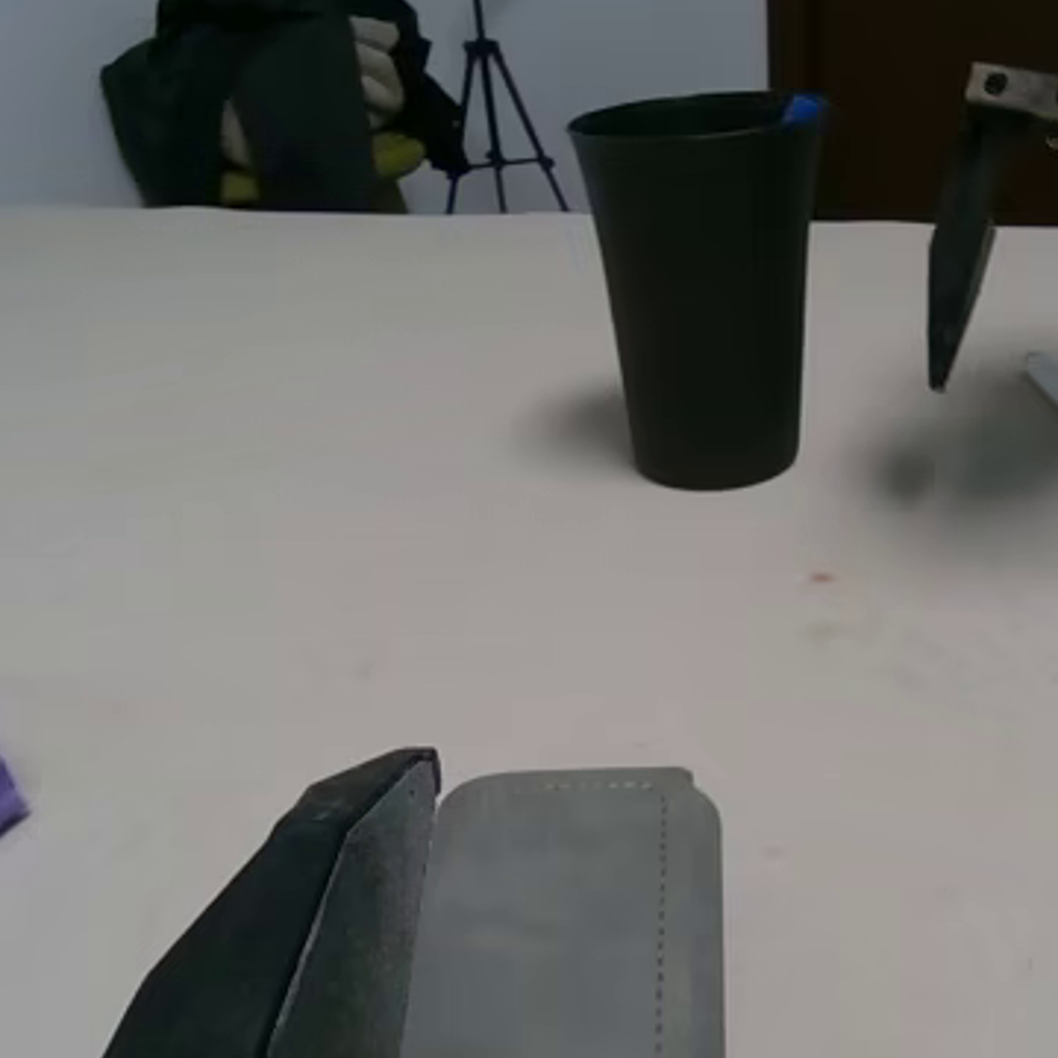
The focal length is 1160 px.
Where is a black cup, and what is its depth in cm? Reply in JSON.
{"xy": [700, 183], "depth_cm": 32.8}
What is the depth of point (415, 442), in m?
0.45
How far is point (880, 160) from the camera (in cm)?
206.5
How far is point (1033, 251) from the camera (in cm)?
59.9
